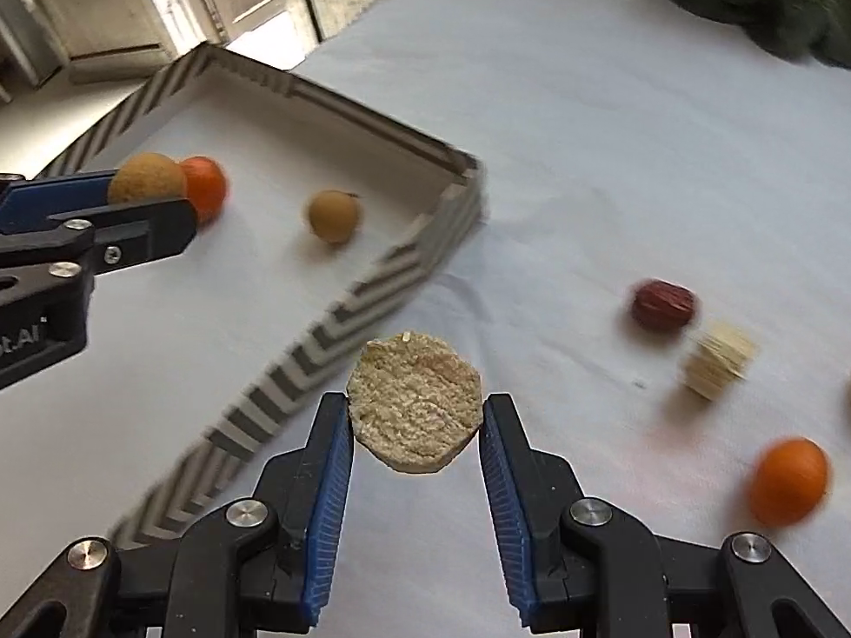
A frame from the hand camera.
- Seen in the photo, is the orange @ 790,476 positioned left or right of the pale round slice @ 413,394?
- Right.
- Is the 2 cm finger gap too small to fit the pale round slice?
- Yes.
